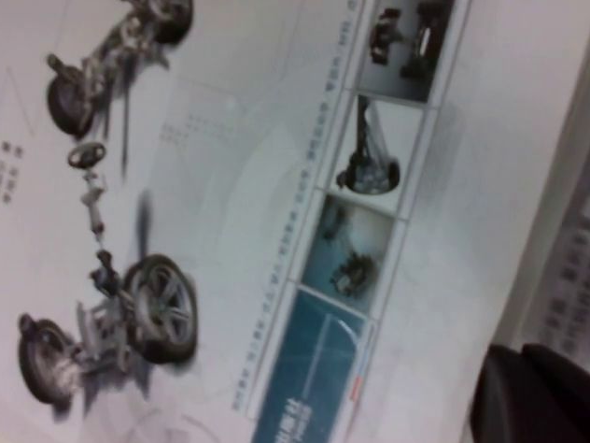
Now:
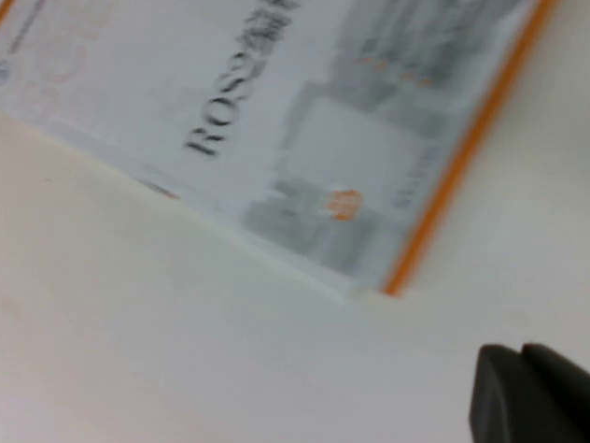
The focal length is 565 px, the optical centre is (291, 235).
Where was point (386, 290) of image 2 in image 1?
out of view
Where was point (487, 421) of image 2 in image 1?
on the gripper
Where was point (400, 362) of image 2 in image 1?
out of view
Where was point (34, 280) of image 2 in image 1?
out of view
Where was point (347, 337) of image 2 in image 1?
out of view
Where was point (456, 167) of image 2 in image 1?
out of view
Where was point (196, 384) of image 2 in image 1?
out of view
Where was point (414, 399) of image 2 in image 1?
out of view
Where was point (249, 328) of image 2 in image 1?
out of view
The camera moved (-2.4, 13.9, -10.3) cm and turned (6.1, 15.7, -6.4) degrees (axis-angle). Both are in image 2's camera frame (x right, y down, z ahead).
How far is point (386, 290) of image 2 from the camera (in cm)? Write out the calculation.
In image 1: out of view, so can't triangulate
Estimated depth: about 24.8 cm
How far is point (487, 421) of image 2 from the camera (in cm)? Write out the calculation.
In image 1: it moves with the camera, so can't triangulate
Estimated depth: about 10.9 cm
